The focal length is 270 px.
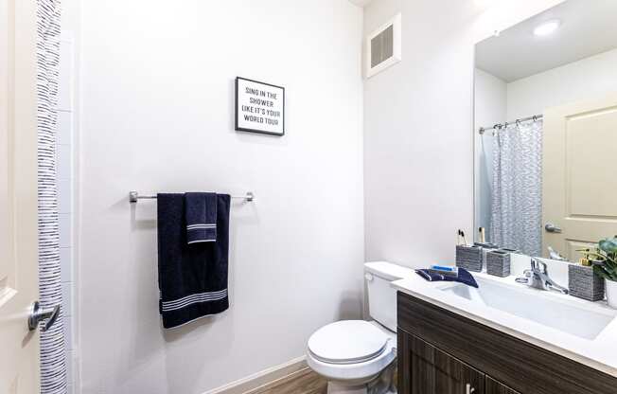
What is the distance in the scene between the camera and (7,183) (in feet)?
1.72

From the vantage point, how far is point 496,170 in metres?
1.38

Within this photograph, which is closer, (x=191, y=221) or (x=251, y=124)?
(x=191, y=221)

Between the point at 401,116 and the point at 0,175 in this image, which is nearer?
the point at 0,175

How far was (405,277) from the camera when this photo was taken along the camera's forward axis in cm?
140

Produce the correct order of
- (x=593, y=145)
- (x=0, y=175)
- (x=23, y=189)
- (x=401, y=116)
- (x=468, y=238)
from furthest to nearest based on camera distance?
(x=401, y=116), (x=468, y=238), (x=593, y=145), (x=23, y=189), (x=0, y=175)

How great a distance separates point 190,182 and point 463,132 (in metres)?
1.50

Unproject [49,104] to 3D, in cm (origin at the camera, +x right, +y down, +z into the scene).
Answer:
(-91, -32, 95)

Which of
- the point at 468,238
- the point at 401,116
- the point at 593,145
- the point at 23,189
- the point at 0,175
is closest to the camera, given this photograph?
the point at 0,175

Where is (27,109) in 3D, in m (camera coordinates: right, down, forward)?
(-0.64, -0.20, 0.62)

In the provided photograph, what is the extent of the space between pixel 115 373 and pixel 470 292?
1.72 m

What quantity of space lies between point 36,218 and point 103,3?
3.85 ft

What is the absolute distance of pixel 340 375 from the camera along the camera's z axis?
4.00ft

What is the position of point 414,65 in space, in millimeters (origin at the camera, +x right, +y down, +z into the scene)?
(660, -820, 1703)

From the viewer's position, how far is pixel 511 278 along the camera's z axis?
4.02 feet

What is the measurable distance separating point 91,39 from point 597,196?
224cm

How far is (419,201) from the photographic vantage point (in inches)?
66.5

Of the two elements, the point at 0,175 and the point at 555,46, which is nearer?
the point at 0,175

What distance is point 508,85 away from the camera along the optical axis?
132cm

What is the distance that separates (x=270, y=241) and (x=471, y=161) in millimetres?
1241

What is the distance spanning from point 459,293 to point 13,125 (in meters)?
1.58

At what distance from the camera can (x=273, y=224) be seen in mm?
1746

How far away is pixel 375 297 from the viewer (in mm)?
1676
